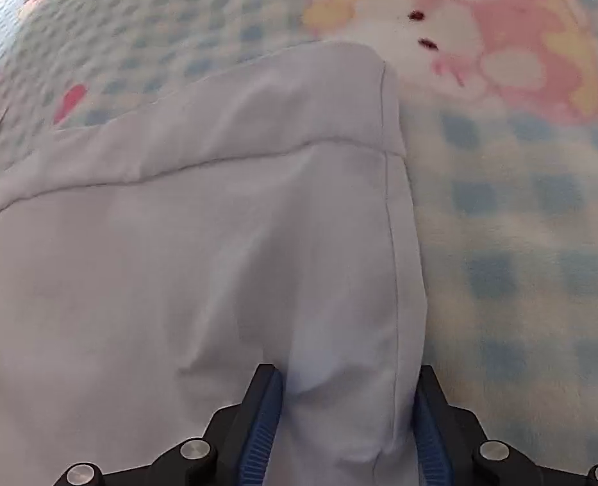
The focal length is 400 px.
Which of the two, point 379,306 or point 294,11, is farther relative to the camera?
point 294,11

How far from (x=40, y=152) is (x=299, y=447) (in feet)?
0.686

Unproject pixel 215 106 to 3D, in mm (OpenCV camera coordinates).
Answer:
(-35, -56, 153)

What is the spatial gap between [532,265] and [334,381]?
2.77 inches

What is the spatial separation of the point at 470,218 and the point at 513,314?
0.035 meters

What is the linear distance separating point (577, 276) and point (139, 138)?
0.590 ft

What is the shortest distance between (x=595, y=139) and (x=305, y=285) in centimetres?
12.0

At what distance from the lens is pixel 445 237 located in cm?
12.0

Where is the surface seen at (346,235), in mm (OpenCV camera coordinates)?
(14, -2, 119)

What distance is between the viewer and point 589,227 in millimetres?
104

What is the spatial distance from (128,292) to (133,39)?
215 mm

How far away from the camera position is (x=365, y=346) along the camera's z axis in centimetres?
10.4

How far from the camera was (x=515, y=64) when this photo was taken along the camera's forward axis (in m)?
0.140

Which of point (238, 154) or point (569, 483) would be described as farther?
point (238, 154)

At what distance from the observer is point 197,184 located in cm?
14.9

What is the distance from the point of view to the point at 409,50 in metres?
0.161

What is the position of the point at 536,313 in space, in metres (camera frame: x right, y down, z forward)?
(0.070, 0.020, 0.101)

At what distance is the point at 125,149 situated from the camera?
165 mm

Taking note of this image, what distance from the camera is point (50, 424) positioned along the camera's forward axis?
0.128 metres

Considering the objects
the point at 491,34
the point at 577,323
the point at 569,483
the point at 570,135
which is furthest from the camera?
the point at 491,34

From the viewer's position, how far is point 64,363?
0.448ft

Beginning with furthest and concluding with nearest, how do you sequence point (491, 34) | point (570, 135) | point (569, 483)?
point (491, 34), point (570, 135), point (569, 483)

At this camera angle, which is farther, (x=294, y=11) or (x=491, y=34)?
(x=294, y=11)
